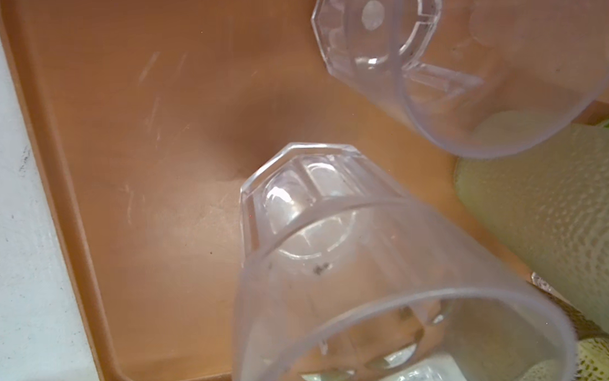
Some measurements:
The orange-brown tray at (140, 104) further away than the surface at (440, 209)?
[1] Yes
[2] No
[2]
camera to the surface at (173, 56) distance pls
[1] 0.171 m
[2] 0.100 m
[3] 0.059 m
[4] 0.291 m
[1]
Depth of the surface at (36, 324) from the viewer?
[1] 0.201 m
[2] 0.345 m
[1]
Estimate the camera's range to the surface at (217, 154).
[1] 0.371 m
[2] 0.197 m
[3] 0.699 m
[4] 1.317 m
[2]
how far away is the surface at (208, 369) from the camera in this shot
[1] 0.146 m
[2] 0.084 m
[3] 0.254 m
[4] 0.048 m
[3]
